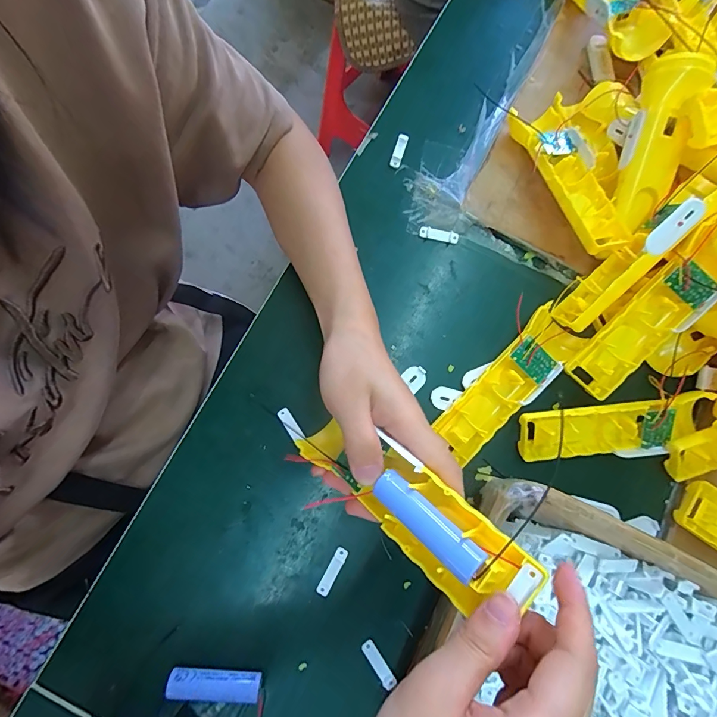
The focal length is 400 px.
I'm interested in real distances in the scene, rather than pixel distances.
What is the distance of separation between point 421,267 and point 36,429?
322 mm

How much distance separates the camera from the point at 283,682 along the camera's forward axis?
0.31 metres

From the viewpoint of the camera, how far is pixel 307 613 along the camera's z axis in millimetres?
316

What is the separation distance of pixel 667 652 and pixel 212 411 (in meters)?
0.37

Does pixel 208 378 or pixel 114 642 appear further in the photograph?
pixel 208 378

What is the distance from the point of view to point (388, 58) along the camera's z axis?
810 millimetres

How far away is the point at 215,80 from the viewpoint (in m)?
0.27

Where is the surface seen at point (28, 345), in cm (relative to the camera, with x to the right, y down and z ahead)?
(-20.4, -0.8, 25.0)

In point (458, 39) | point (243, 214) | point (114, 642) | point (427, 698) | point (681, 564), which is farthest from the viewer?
point (243, 214)

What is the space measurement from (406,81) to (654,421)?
1.304 ft

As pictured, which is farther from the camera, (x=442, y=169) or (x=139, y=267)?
(x=442, y=169)

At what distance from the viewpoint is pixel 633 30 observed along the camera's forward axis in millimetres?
384

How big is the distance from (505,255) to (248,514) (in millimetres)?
332

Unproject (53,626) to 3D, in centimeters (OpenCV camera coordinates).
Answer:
(-66.1, 58.0, 87.6)

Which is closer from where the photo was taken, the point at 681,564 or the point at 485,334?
the point at 681,564

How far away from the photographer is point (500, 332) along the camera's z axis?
14.50 inches

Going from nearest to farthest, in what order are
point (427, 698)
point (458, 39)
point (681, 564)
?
point (427, 698) → point (681, 564) → point (458, 39)

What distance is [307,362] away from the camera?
1.159 feet

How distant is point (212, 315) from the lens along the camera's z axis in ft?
1.56

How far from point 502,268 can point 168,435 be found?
373 mm

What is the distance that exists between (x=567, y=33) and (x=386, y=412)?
1.596 ft

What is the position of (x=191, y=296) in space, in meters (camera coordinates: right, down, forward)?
(-0.183, -0.068, 0.443)

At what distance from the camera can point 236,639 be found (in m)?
0.31
